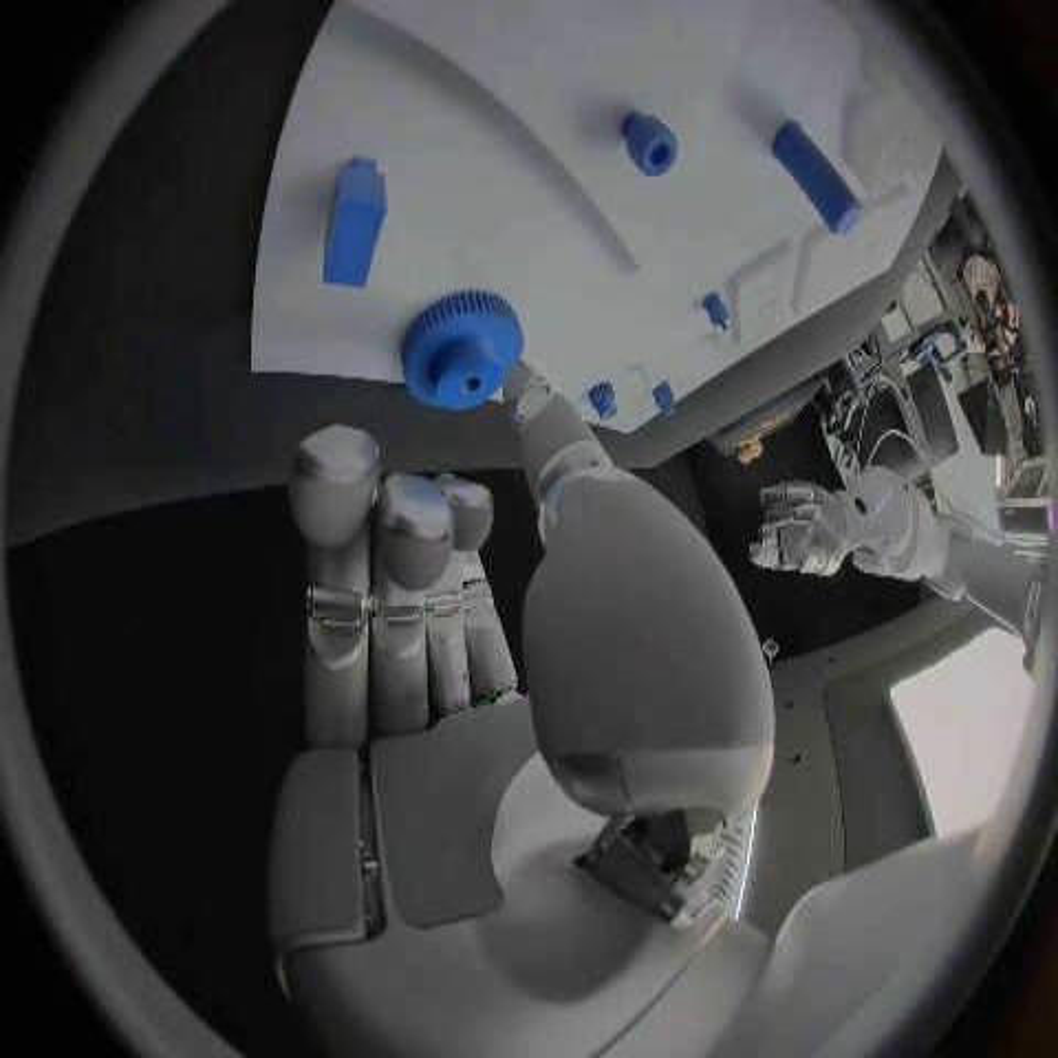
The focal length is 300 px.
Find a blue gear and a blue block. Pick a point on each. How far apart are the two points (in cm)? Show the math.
Blue gear: pixel (461, 351), depth ≈ 11.7 cm
Blue block: pixel (358, 236), depth ≈ 5.2 cm
Gap in the image plane ≈ 1.4 cm
Depth gap = 11.7 - 5.2 = 6.5 cm
Straight-line distance = sqrt(gap in the image plane^2 + depth gap^2) = sqrt(1.4^2 + 6.5^2) = 6.6 cm
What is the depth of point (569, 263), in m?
0.11
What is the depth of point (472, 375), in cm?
12.7
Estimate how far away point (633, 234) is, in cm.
9.9
